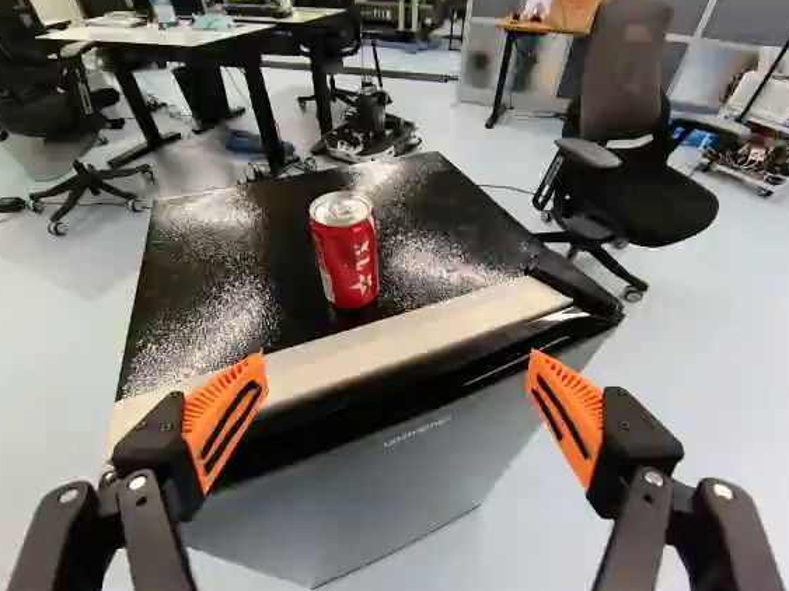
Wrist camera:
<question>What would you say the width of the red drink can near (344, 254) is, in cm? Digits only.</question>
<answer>5.5</answer>
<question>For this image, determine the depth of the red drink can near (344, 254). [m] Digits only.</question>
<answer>0.291</answer>
